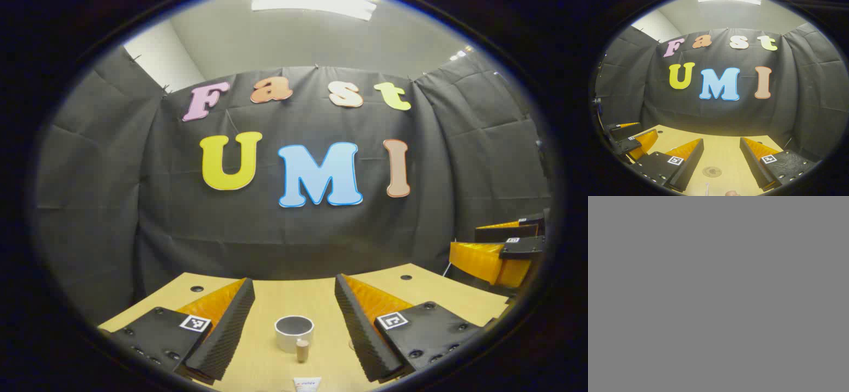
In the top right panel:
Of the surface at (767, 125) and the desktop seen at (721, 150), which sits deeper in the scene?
The surface at (767, 125), it's more distant.
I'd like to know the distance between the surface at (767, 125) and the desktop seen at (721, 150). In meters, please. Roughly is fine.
Somewhere around 0.47 meters.
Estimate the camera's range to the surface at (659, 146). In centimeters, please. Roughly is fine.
About 40 centimeters from the camera.
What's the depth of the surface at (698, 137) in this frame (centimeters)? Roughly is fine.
The camera is 64 centimeters from the surface at (698, 137).
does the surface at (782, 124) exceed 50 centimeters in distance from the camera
yep
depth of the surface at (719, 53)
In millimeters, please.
Close to 739 millimeters.
